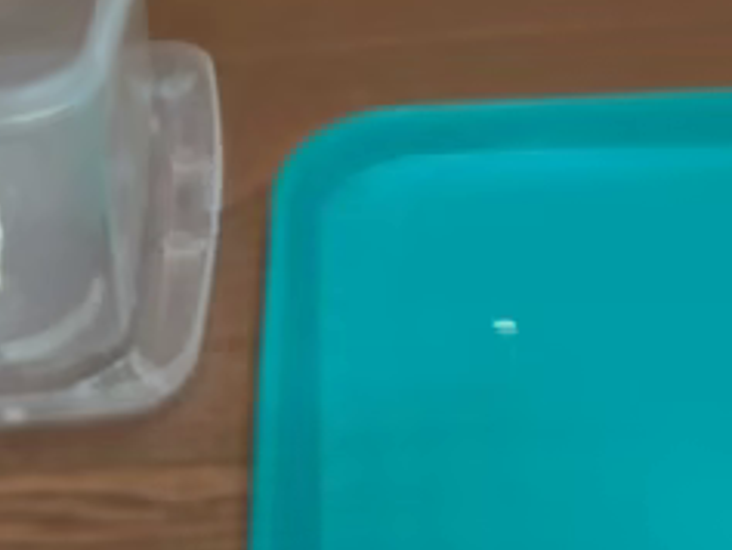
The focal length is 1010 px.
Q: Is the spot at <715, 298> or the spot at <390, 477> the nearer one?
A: spot at <390, 477>
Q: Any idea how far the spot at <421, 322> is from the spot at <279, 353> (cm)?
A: 4.7
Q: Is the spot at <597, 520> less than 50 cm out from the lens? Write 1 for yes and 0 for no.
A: 1
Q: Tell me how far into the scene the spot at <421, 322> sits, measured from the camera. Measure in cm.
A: 30.5
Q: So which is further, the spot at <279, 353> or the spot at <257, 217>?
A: spot at <257, 217>
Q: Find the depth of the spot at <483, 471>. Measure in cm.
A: 26.6
